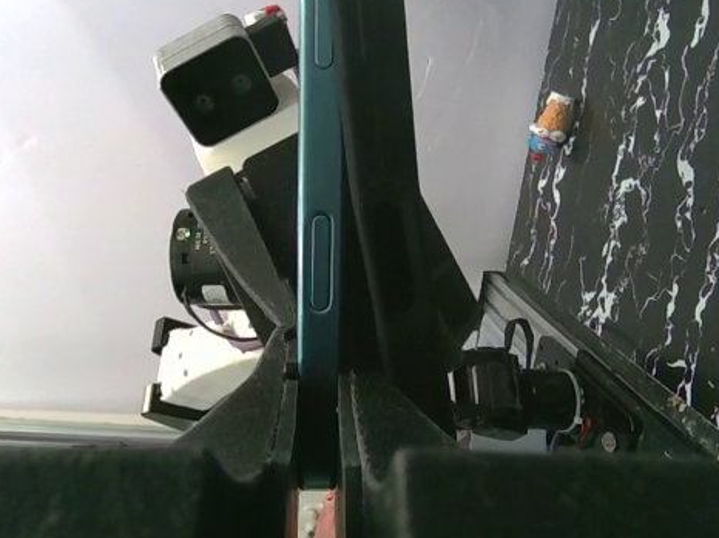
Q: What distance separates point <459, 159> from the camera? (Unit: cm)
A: About 86.1 cm
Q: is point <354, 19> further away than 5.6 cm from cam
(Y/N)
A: Y
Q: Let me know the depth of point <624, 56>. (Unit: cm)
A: About 60.9 cm
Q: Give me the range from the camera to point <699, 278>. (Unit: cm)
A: About 48.5 cm
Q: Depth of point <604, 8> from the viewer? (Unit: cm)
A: About 65.1 cm
